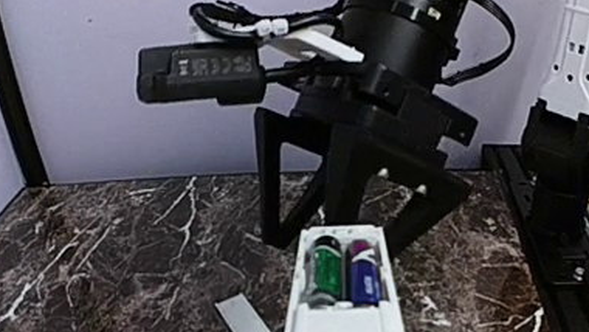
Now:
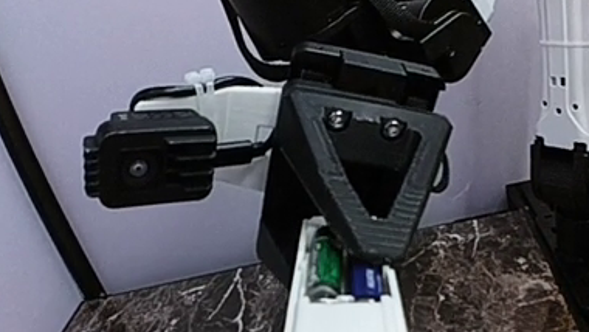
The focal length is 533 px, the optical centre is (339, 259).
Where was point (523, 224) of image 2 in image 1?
[495, 185]
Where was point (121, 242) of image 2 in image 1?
[75, 131]
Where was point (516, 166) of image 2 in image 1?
[498, 128]
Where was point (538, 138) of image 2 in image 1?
[540, 101]
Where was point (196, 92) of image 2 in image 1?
moved
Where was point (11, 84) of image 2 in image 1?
out of view
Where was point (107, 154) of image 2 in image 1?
moved
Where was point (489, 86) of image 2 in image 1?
[488, 41]
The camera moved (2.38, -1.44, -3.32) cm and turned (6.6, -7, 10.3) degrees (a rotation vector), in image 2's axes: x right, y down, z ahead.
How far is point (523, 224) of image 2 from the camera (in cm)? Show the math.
Same point in image 1: (495, 185)
Lens distortion: too large to triangulate
Depth ≈ 67.0 cm
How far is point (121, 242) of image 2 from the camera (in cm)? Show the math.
Same point in image 1: (75, 131)
Lens distortion: too large to triangulate
Depth ≈ 85.2 cm
